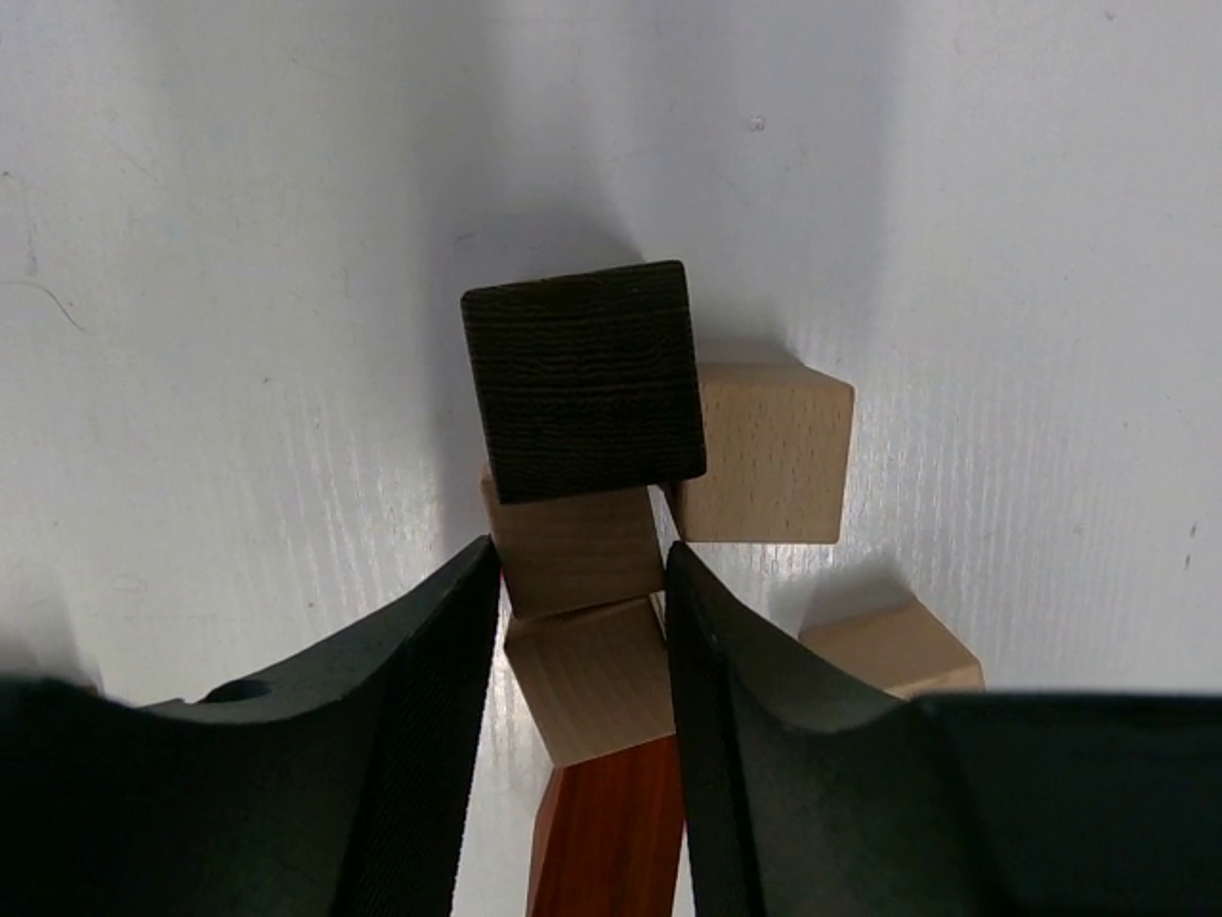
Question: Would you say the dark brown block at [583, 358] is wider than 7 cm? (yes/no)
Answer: no

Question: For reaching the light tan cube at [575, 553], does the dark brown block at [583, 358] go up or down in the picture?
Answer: down

